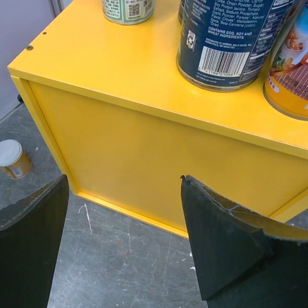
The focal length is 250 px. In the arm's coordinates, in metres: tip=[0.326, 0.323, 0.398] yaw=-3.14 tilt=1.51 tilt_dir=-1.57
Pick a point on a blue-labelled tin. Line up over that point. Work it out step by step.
Blue-labelled tin: pixel (230, 38)
Where the gripper would land: (133, 283)
Gap right in the image ≈ 0.083 m
Gap up in the image ≈ 0.111 m
Image right, in the arm's axes = (cos(yaw), sin(yaw)) = (cos(-3.14), sin(-3.14)) = (-1.000, -0.002)
Image up, in the arm's axes = (-sin(yaw), cos(yaw)) = (0.002, -1.000)
Move = gap right * image right + gap up * image up = 0.083 * (-1.000, -0.002) + 0.111 * (0.002, -1.000) = (-0.083, -0.111) m
New position = tip + move = (0.326, 0.323) + (-0.083, -0.111) = (0.243, 0.212) m
Length of the move = sqrt((-0.083)^2 + (-0.111)^2) = 0.139 m
Lined up before moving (within 0.02 m)? 0.139 >= 0.02, so no
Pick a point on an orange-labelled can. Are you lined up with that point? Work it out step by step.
Orange-labelled can: pixel (307, 71)
Where the gripper would land: (133, 283)
Gap right in the image ≈ 0.139 m
Gap up in the image ≈ 0.087 m
Image right, in the arm's axes = (cos(yaw), sin(yaw)) = (cos(-3.14), sin(-3.14)) = (-1.000, -0.002)
Image up, in the arm's axes = (-sin(yaw), cos(yaw)) = (0.002, -1.000)
Move = gap right * image right + gap up * image up = 0.139 * (-1.000, -0.002) + 0.087 * (0.002, -1.000) = (-0.139, -0.087) m
New position = tip + move = (0.326, 0.323) + (-0.139, -0.087) = (0.187, 0.236) m
Length of the move = sqrt((-0.139)^2 + (-0.087)^2) = 0.164 m
Lined up (within 0.02 m)? 0.164 >= 0.02, so no
